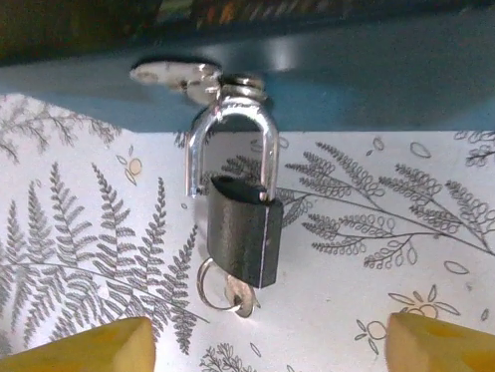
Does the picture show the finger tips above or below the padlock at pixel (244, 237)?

below

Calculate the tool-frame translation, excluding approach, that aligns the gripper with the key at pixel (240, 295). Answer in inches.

left: 0.4 in / down: 0.9 in

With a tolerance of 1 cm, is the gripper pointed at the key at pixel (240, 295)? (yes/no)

no

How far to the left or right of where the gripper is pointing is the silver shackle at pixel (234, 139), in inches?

left: 0.5 in

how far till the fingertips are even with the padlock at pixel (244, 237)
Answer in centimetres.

2.3 cm

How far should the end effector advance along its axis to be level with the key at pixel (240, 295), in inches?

1.7 in

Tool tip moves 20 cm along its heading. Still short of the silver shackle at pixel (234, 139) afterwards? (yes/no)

no

